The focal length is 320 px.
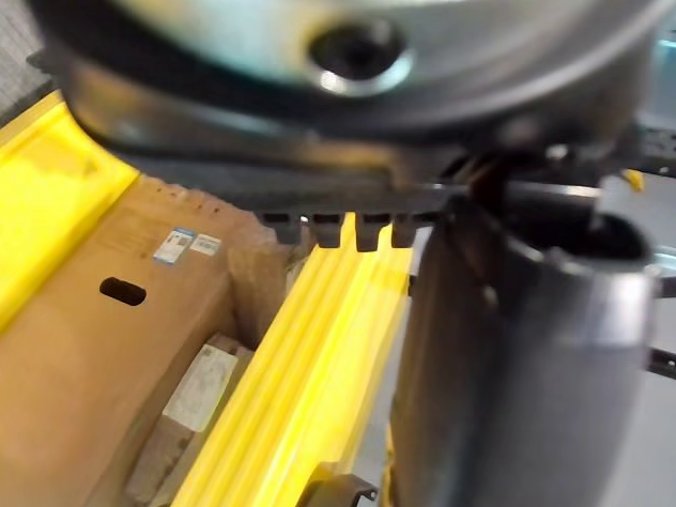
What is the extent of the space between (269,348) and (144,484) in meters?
0.30

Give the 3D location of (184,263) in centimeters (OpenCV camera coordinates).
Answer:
(-22.7, 1.6, 48.3)

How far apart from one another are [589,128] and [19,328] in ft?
2.01

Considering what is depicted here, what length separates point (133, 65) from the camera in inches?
1.76

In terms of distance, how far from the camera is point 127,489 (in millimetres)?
362

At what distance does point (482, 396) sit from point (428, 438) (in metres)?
0.02

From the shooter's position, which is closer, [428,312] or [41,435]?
[428,312]

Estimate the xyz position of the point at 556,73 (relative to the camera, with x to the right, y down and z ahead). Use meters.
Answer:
(0.029, -0.024, 0.042)

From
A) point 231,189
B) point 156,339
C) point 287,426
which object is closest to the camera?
point 231,189

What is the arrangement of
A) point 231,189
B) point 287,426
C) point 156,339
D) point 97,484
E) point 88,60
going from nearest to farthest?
point 88,60 < point 231,189 < point 287,426 < point 97,484 < point 156,339

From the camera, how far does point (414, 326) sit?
0.07 m

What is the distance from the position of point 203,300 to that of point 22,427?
0.791 ft

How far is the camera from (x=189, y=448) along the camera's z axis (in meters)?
0.38

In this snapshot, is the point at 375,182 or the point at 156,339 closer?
the point at 375,182

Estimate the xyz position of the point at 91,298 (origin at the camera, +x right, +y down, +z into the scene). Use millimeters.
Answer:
(-338, 63, 450)

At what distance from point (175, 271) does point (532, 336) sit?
507 millimetres

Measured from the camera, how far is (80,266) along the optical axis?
1.561 ft

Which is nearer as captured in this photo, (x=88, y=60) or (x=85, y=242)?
(x=88, y=60)

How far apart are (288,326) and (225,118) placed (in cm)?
19.3

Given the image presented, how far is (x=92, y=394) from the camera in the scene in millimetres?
383

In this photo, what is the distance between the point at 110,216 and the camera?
1.721 ft

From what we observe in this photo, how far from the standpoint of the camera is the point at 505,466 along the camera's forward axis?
5.0 cm

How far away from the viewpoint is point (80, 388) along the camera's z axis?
387mm
